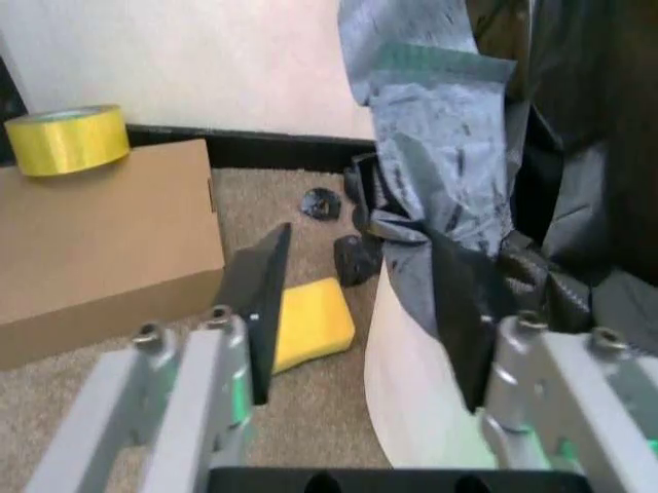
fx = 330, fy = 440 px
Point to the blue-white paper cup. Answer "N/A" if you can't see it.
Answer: N/A
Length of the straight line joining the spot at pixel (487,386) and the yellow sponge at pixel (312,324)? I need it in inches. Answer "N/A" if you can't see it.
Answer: About 12in.
